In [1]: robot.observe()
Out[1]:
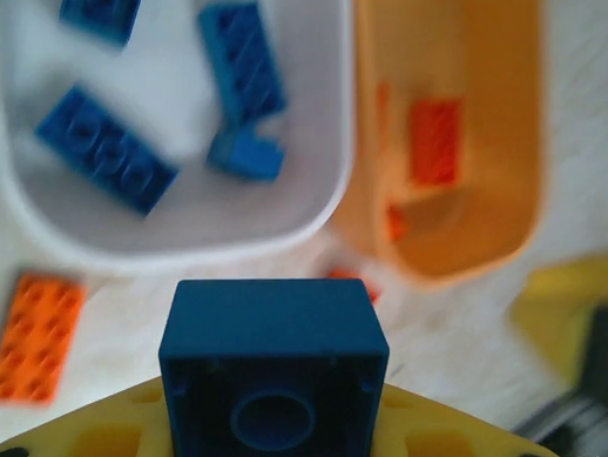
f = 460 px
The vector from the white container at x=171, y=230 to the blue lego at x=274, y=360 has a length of 21.0 centimeters.
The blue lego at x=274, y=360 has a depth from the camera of 6.2 centimeters.
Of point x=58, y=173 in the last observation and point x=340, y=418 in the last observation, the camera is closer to point x=340, y=418 in the last observation.
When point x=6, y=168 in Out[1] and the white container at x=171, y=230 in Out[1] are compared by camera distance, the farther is the white container at x=171, y=230 in Out[1].
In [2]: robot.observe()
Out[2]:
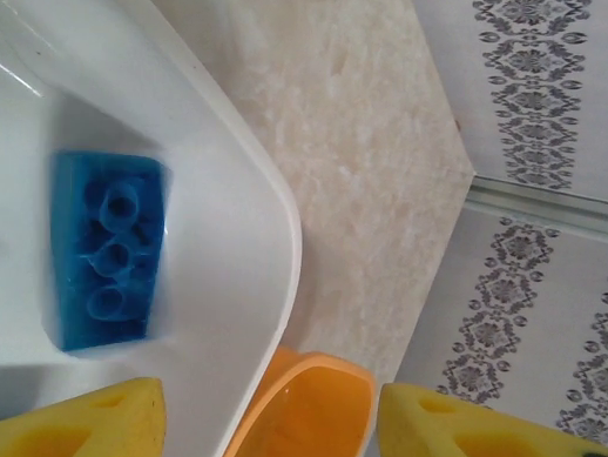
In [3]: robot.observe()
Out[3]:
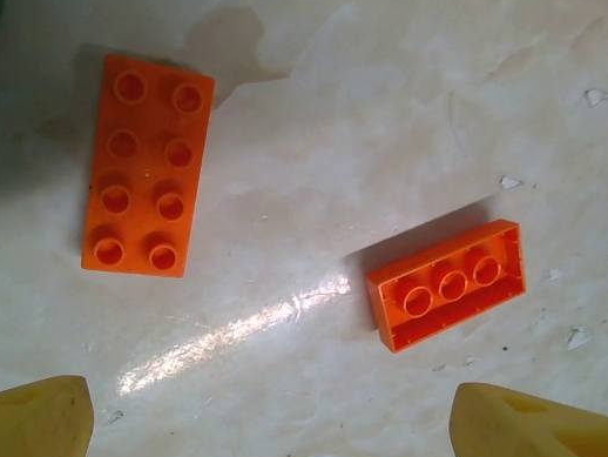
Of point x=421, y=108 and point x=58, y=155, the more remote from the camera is point x=421, y=108.
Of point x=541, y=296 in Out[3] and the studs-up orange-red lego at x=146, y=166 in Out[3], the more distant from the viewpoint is point x=541, y=296 in Out[3].
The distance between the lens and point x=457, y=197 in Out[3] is 19.0 centimeters.
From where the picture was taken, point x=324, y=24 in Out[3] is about 15.4 centimeters away.
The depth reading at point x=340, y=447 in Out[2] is 30.1 centimeters.
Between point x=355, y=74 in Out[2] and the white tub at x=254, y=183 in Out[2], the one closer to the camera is the white tub at x=254, y=183 in Out[2].
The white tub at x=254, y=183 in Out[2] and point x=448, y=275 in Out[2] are 54.1 centimeters apart.
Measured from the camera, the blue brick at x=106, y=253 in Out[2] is 15.3 centimeters away.
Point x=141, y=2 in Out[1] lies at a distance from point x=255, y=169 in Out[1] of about 10.5 centimeters.
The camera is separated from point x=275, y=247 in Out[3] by 16.7 centimeters.
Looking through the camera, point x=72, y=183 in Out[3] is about 13.8 centimeters away.
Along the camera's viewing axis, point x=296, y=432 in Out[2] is 31.4 centimeters out.
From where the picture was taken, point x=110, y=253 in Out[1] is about 18.4 centimeters away.
